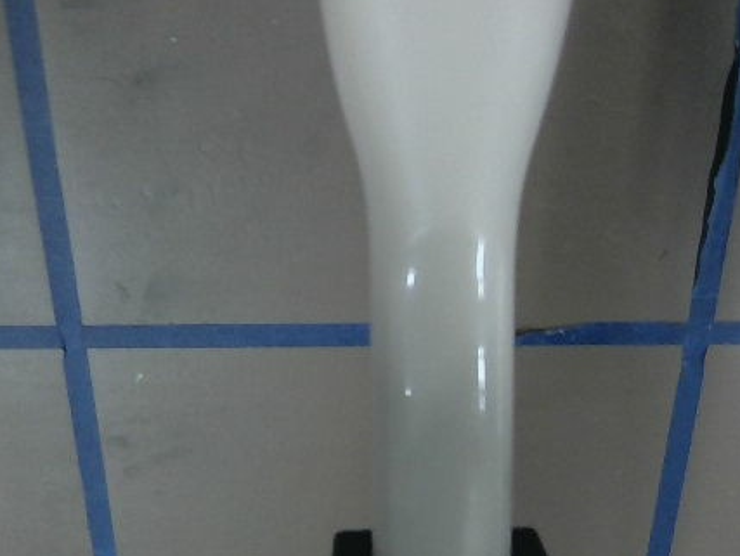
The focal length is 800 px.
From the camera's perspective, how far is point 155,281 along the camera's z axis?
0.30 meters

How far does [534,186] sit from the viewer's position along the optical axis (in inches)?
11.08

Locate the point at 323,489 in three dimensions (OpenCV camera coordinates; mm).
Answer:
(-19, 88, 332)

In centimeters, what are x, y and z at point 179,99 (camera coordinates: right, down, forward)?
(-6.4, -6.0, 27.1)

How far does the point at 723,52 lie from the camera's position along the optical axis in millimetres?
263

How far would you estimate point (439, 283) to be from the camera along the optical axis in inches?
5.01

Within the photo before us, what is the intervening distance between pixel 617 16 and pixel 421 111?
0.545ft

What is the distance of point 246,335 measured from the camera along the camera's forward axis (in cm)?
30.4

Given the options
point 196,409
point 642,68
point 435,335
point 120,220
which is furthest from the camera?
point 196,409

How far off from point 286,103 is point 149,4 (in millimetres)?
53

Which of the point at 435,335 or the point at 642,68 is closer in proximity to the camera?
the point at 435,335

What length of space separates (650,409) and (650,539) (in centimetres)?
6.6

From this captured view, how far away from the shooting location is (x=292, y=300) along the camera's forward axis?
0.981 ft

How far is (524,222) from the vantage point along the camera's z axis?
0.29m

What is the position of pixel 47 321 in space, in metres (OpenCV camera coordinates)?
(-0.121, 0.016, 0.303)

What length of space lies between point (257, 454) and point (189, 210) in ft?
0.34

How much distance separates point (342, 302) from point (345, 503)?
0.09 m

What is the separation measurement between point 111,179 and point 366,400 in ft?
0.41

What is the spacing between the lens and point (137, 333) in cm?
30.4

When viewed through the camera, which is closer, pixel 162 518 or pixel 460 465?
pixel 460 465

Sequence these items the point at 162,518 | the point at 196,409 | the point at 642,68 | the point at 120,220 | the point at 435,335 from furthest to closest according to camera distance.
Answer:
the point at 162,518 → the point at 196,409 → the point at 120,220 → the point at 642,68 → the point at 435,335

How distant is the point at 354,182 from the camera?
282mm
